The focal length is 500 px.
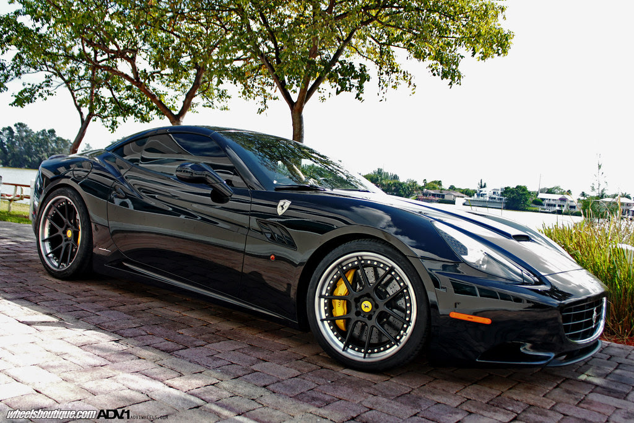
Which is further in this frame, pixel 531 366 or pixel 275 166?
pixel 275 166

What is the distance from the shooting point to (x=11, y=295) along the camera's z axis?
389cm

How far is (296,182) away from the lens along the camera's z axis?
3391 mm

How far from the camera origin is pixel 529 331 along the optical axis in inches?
97.1

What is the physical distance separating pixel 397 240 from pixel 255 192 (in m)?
1.04

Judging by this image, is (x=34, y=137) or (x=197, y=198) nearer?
(x=197, y=198)

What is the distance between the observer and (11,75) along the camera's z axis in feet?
65.7

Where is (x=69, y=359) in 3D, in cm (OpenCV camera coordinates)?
(-131, 78, 265)

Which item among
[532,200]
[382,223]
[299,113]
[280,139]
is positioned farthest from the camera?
[299,113]

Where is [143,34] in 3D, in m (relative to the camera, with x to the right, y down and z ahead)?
(-5.60, -5.71, 16.16)

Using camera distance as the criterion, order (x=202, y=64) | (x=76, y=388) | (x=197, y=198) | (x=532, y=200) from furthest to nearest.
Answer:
(x=202, y=64)
(x=532, y=200)
(x=197, y=198)
(x=76, y=388)

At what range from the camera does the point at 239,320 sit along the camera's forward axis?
146 inches

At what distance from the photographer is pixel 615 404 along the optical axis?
8.62 feet

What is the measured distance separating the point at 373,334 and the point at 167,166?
2.05 m

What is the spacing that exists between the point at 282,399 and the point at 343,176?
6.61ft

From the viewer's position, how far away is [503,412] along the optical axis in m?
2.41

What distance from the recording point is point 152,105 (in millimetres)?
21391

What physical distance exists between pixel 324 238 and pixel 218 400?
1062 mm

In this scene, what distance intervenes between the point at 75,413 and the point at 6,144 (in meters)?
74.4

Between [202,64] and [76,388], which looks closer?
[76,388]

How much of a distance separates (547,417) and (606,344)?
1.87 metres

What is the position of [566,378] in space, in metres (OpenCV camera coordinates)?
(1.48, 1.00, 2.98)

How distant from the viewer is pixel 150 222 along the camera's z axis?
3.68m
